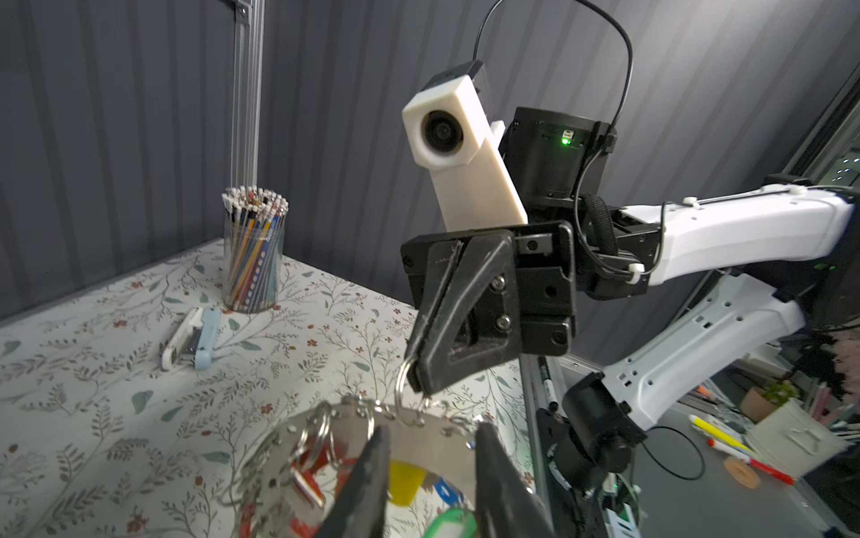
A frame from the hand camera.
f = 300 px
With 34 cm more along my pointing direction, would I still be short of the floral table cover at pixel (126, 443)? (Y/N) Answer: N
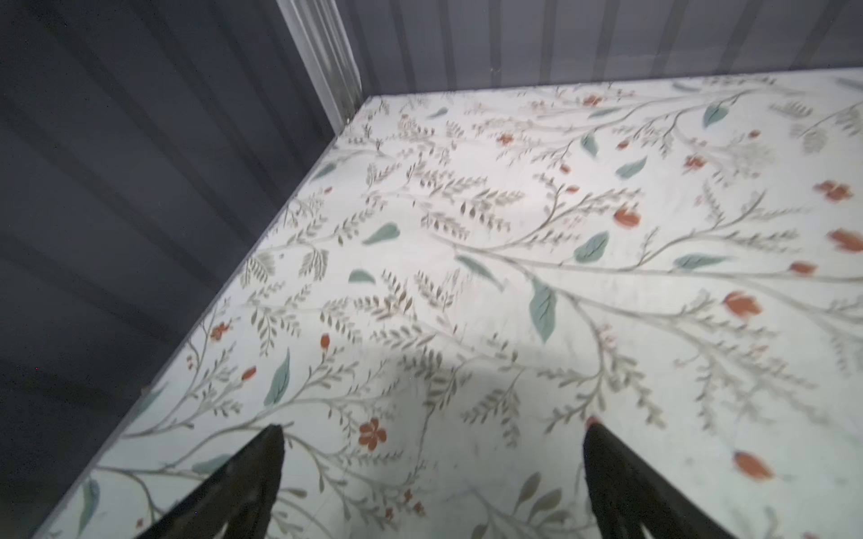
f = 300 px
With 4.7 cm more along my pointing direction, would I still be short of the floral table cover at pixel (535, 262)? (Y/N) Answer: Y
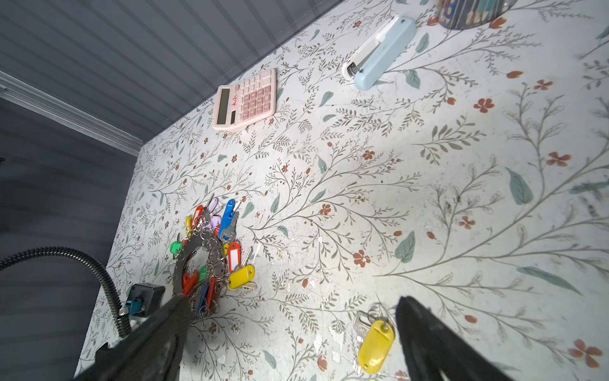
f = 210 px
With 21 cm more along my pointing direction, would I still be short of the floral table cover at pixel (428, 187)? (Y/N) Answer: N
